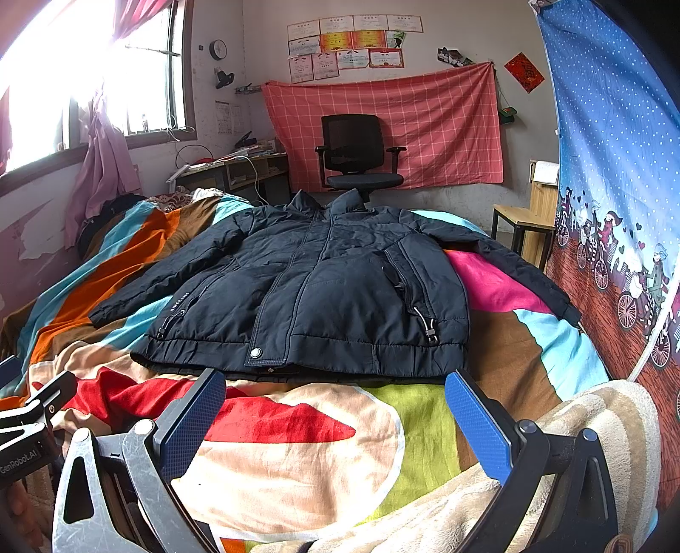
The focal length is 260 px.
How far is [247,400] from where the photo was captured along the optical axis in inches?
10.29

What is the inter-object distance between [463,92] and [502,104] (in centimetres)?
36.0

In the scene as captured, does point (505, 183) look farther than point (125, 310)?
Yes

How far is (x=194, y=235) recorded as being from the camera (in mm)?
738

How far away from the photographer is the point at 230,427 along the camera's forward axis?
23.1cm

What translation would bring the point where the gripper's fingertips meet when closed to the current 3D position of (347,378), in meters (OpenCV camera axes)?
(0.011, 0.058, 0.160)

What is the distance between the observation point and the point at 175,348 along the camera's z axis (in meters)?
0.31

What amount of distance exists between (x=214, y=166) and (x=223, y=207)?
42.7cm

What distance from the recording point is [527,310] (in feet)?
1.16

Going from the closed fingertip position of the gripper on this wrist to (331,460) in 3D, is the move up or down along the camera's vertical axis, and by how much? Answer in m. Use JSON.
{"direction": "down", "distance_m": 0.119}

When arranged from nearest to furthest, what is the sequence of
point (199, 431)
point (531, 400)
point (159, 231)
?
point (199, 431), point (531, 400), point (159, 231)

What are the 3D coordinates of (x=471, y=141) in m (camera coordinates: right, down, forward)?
(1.088, -1.242, 1.631)

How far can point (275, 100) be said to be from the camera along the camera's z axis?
163.0 cm

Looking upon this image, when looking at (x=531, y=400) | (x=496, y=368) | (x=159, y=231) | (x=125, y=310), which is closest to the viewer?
(x=531, y=400)

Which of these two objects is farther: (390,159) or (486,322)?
(390,159)

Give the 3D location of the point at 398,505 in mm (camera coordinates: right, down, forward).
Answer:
(55, 186, 171)

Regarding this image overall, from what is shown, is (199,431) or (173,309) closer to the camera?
(199,431)

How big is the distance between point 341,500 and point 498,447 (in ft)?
0.61

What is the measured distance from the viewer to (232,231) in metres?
0.63

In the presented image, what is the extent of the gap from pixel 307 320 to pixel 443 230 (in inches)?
14.31

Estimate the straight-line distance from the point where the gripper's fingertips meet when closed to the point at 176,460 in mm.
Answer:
89

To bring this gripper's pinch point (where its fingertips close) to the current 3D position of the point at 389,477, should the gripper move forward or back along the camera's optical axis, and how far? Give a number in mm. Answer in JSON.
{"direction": "forward", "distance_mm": 65}

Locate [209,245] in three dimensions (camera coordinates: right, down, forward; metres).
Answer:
(-0.298, -0.117, 0.560)

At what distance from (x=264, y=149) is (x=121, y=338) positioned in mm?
1789

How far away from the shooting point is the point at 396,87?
1499 millimetres

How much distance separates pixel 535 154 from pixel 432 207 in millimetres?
1141

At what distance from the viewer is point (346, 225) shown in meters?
0.67
